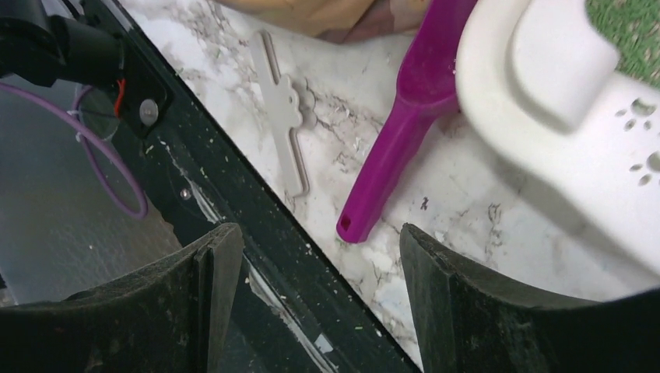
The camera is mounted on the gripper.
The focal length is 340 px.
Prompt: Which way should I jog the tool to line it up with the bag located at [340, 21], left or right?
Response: Right.

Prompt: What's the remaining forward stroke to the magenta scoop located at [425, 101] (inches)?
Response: 3.5 in.

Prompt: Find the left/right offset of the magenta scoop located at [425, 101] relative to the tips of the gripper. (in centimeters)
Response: Right 6.2 cm.

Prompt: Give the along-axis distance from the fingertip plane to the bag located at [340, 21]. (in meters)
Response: 0.143 m.

